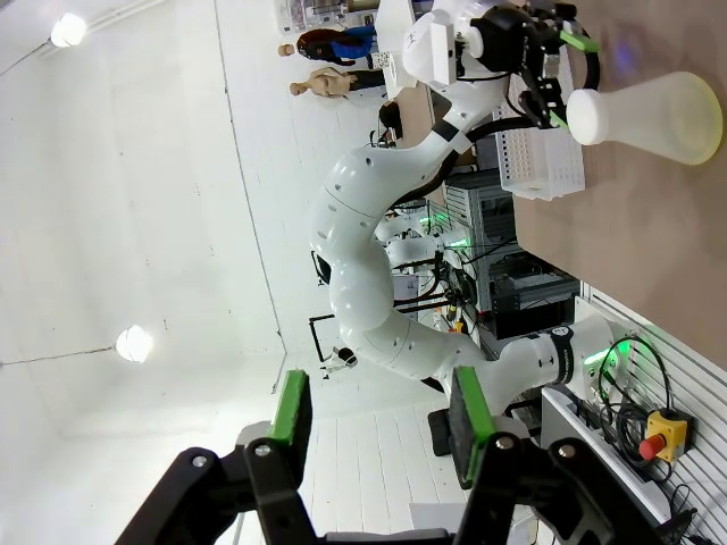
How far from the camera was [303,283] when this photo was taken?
4.722 meters

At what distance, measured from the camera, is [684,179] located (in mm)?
367

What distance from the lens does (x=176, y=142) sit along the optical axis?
12.954 ft

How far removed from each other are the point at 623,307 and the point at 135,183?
4659 mm

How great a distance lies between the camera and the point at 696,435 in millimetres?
512

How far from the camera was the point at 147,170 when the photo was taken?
4.004 meters

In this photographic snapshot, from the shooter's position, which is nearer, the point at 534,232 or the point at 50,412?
the point at 534,232

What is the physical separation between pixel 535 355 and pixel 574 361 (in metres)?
0.092

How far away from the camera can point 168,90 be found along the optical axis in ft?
12.234

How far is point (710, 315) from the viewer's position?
1.169 feet

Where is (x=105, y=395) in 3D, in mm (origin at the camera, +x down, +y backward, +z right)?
(1516, -4476, -3381)

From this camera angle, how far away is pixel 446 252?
6.334ft

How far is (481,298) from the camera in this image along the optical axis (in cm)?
185.1

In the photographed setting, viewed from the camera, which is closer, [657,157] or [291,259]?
[657,157]

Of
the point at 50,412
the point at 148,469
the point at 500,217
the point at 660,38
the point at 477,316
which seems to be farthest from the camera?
the point at 50,412

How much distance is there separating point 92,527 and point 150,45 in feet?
15.604

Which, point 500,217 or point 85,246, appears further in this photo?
point 85,246

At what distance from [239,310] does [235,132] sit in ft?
6.783

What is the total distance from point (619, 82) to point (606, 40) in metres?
0.065

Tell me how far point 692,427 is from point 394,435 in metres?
3.269

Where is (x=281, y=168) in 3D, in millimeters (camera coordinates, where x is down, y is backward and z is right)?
(-1181, -4209, -883)

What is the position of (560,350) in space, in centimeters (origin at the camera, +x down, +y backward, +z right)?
(14.7, -78.0, 40.8)

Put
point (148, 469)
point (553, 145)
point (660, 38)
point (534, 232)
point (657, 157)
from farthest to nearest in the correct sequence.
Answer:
point (148, 469)
point (534, 232)
point (553, 145)
point (657, 157)
point (660, 38)
